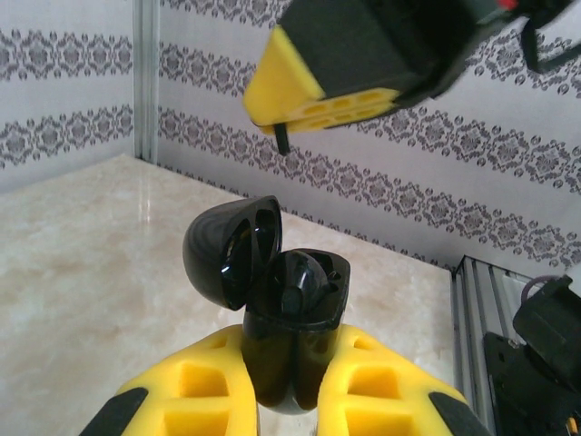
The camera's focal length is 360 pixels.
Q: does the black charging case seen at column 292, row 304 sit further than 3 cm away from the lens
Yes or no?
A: yes
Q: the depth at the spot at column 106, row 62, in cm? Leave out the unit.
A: 68.4
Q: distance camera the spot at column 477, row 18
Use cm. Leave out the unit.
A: 11.2
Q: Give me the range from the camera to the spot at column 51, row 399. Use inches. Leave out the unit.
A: 12.1
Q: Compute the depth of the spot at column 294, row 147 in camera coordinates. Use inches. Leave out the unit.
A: 28.2
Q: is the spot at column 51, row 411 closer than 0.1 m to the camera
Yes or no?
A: no
